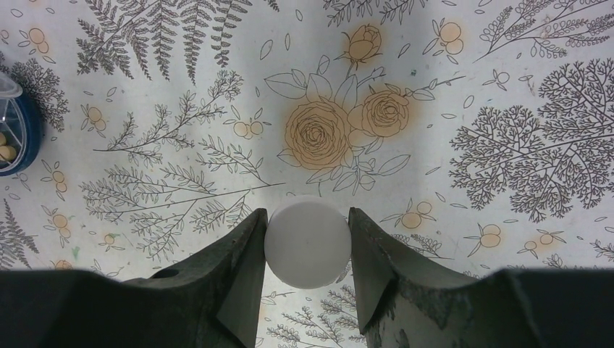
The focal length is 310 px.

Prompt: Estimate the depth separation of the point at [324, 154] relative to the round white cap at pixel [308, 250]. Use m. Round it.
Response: 0.06

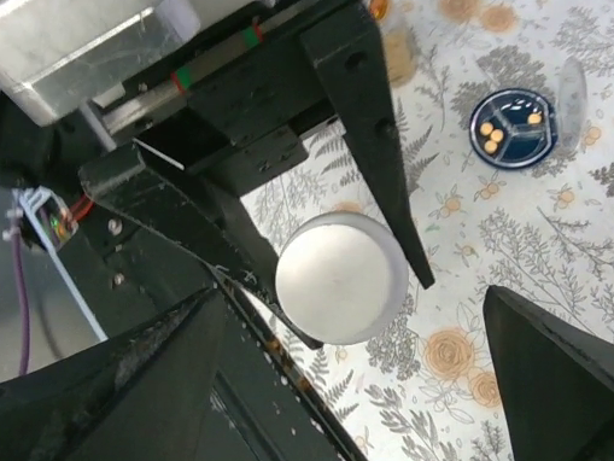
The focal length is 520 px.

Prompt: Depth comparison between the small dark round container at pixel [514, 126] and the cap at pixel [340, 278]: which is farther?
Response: small dark round container

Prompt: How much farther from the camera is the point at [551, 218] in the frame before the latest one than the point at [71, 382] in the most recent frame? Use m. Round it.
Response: 0.09

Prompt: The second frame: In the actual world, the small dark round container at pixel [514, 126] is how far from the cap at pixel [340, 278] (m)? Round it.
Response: 0.33

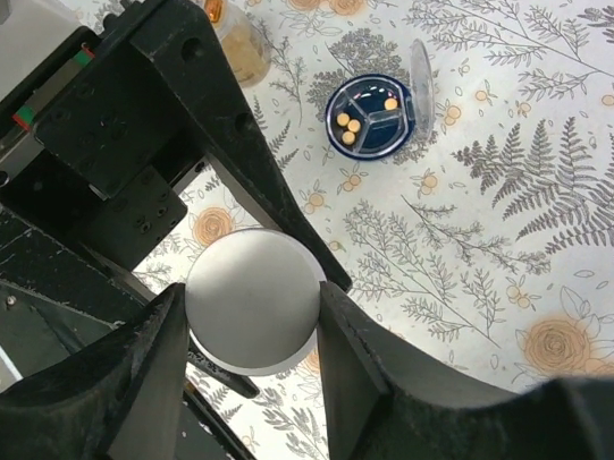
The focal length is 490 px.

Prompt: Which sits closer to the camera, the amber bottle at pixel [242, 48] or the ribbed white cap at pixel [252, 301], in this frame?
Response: ribbed white cap

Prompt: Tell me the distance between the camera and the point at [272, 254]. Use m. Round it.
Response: 0.14

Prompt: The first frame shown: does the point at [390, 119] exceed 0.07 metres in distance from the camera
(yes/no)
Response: yes

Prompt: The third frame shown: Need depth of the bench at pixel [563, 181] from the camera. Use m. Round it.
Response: 0.39

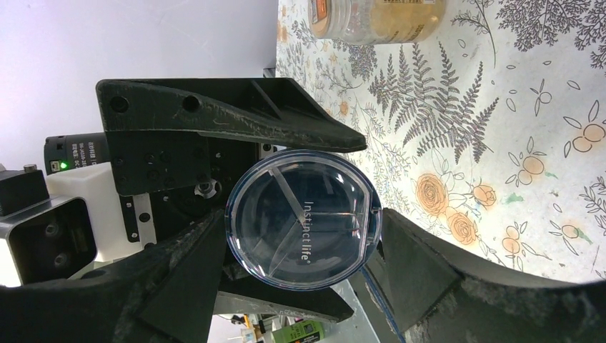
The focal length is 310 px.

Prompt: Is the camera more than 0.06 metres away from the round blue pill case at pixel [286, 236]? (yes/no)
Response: yes

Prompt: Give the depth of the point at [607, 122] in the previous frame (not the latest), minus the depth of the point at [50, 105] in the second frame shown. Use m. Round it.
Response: 0.28

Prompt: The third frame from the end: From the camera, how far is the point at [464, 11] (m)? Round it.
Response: 0.48

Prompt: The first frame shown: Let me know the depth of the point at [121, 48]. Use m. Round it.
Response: 0.20

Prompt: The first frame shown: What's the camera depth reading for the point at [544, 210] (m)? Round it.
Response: 0.18

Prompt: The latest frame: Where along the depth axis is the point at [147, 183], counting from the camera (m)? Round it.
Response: 0.17

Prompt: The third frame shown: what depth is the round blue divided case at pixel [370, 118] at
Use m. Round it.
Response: 0.42

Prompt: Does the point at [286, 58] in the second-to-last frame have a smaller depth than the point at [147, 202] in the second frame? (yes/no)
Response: no

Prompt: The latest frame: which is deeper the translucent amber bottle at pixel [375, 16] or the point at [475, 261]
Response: translucent amber bottle at pixel [375, 16]

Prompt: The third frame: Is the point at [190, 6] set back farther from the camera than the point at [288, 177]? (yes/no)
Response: no

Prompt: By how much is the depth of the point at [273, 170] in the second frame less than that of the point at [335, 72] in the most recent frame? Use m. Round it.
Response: 0.17

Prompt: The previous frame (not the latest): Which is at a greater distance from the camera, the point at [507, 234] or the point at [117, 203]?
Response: point at [507, 234]

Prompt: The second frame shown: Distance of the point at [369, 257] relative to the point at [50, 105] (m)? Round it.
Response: 0.10

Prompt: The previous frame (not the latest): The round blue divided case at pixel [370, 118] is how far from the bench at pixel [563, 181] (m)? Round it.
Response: 0.15

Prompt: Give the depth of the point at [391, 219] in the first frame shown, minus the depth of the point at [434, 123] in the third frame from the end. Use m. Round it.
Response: -0.27

